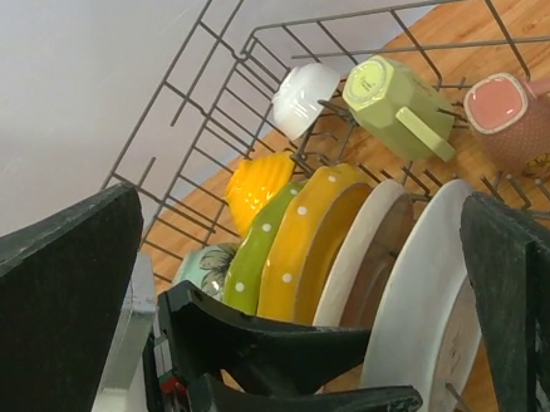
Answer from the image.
Closer to the TCP: the white plate seen at (426, 328) or the pink mug seen at (519, 123)? Answer: the white plate
